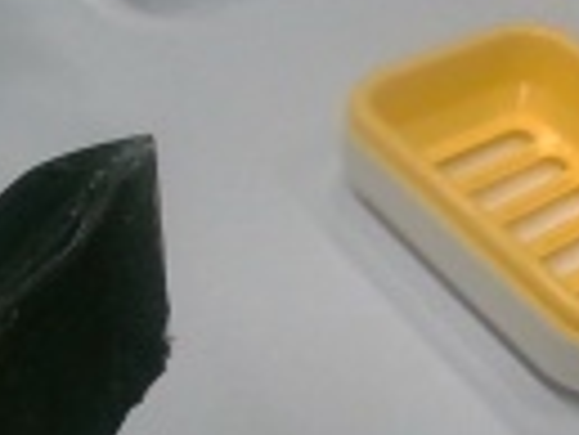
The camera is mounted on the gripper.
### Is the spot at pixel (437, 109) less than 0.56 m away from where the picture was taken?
yes

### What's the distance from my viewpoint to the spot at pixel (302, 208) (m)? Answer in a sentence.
The estimated depth of the spot at pixel (302, 208) from the camera is 0.324 m.

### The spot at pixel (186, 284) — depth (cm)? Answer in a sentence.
The camera sees the spot at pixel (186, 284) at a depth of 30.0 cm.

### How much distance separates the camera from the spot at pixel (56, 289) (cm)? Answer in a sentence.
Looking through the camera, the spot at pixel (56, 289) is about 7.4 cm away.

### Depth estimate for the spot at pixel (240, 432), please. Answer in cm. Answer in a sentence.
From the lens, the spot at pixel (240, 432) is about 26.2 cm away.

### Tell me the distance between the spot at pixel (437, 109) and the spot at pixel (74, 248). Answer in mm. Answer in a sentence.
A straight line from the spot at pixel (437, 109) to the spot at pixel (74, 248) would be 263 mm long.

